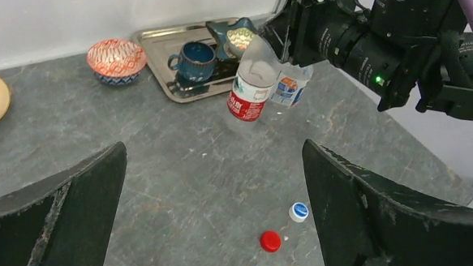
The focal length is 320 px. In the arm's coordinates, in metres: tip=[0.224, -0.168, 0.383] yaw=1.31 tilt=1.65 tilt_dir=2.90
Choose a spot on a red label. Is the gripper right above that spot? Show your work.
Red label: pixel (250, 88)
Where the gripper would land: below the picture
Gap right in the picture ≈ 0.094 m
Gap up in the picture ≈ 0.277 m
Picture right, in the arm's axes = (cos(yaw), sin(yaw)) = (cos(1.31), sin(1.31)) = (0.258, 0.966)
Picture up, in the arm's axes = (-sin(yaw), cos(yaw)) = (-0.966, 0.258)
Move = gap right · picture right + gap up · picture up = 0.094 · (0.258, 0.966) + 0.277 · (-0.966, 0.258) = (-0.243, 0.162) m
Goal = tip + move = (0.224, -0.168) + (-0.243, 0.162) = (-0.019, -0.006) m
Length of the move = √((-0.243)² + 0.162²) = 0.292 m
Lined up (within 0.02 m)? 0.292 ≥ 0.02, so no
